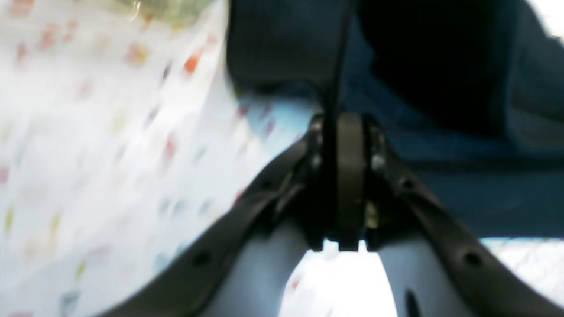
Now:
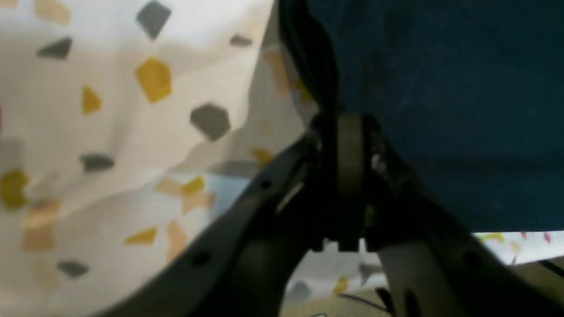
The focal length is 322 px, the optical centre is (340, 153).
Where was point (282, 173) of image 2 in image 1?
on the gripper
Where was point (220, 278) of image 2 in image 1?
on the gripper
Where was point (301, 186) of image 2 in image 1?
on the gripper
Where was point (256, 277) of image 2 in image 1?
on the gripper
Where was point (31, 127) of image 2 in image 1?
out of view
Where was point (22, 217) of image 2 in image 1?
out of view
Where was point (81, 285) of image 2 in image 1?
out of view
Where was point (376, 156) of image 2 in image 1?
on the gripper
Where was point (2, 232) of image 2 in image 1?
out of view
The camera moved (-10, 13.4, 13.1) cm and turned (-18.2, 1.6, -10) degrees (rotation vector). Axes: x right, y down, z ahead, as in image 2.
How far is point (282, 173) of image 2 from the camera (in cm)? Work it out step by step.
Match in image 1: it moves with the camera, so can't triangulate
Depth by eye ≈ 9.0 cm
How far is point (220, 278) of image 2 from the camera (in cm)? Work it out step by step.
Match in image 1: it moves with the camera, so can't triangulate
Depth by eye ≈ 5.8 cm
